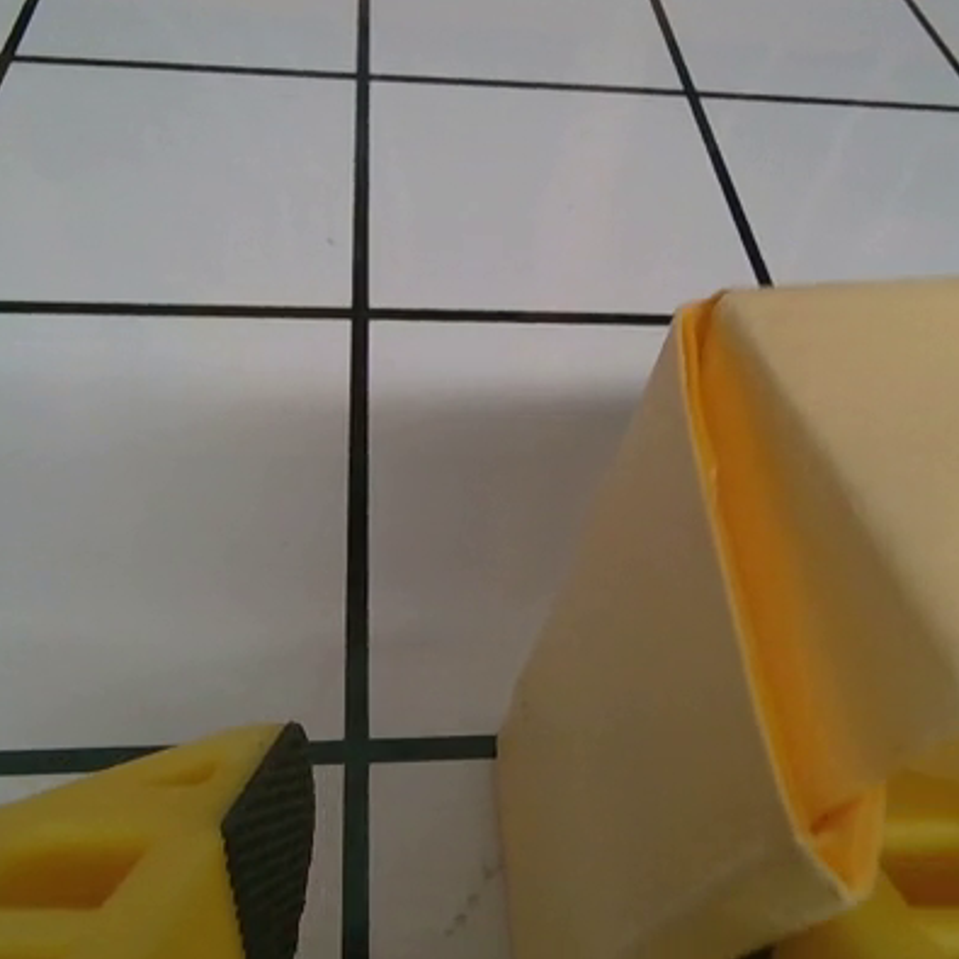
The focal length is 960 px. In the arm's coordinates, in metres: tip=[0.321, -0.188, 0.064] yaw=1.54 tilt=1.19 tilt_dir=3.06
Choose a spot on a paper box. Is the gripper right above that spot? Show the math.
Paper box: pixel (943, 525)
Spot straight below the gripper: (451, 929)
Offset right in the image ≈ 0.021 m
Offset up in the image ≈ -0.002 m
Image right, in the arm's axes = (cos(yaw), sin(yaw)) = (cos(1.54), sin(1.54)) = (0.031, 1.000)
Image up, in the arm's axes = (-sin(yaw), cos(yaw)) = (-1.000, 0.031)
Move = offset right · image right + offset up · image up = 0.021 · (0.031, 1.000) + (-0.002) · (-1.000, 0.031) = (0.003, 0.021) m
Target = tip + move = (0.321, -0.188) + (0.003, 0.021) = (0.324, -0.167) m
Distance to move = √(0.003² + 0.021²) = 0.021 m
Lined up (within 0.02 m)? 0.021 ≥ 0.02, so no
